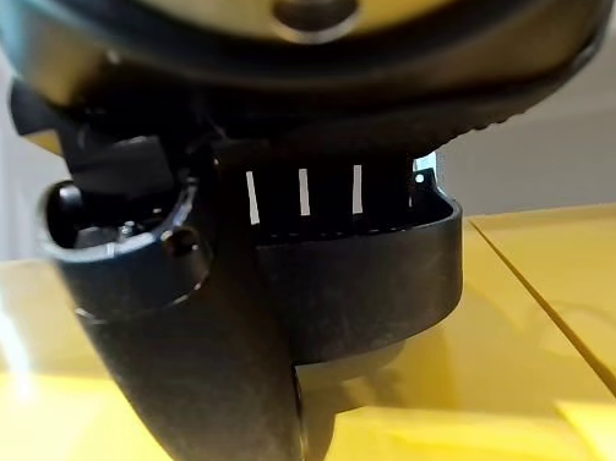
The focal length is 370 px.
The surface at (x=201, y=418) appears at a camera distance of 70 millimetres.
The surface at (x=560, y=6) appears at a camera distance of 50 millimetres.
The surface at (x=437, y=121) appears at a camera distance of 67 millimetres.
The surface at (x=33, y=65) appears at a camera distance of 55 millimetres.
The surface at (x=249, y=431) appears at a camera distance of 74 millimetres.
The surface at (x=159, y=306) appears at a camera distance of 61 millimetres.
